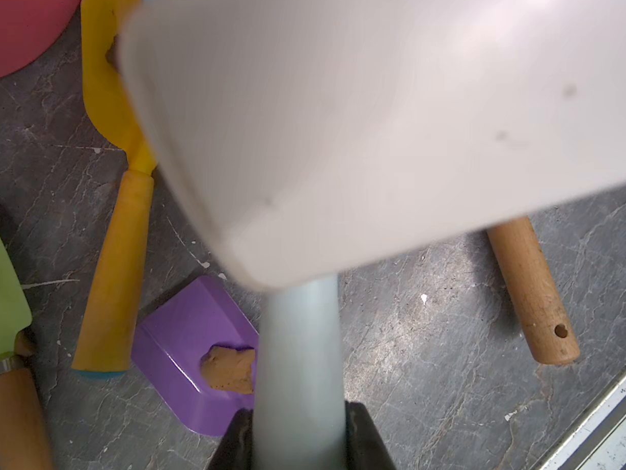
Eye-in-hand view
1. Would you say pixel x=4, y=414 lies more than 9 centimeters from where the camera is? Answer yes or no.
yes
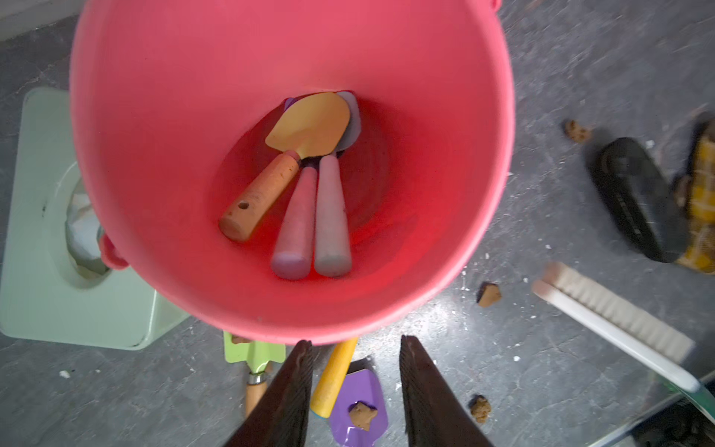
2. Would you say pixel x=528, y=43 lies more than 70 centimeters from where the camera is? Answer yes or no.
no
